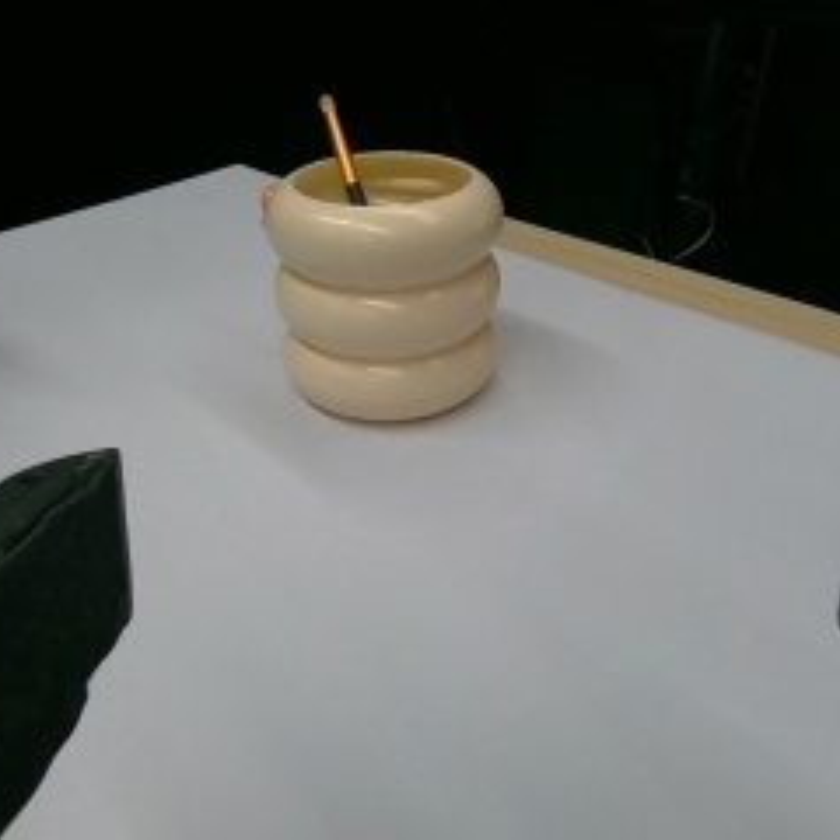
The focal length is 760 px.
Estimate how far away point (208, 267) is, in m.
0.50
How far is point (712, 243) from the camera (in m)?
1.62
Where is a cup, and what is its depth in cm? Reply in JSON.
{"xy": [386, 271], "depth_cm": 29.7}
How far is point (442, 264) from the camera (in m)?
0.30
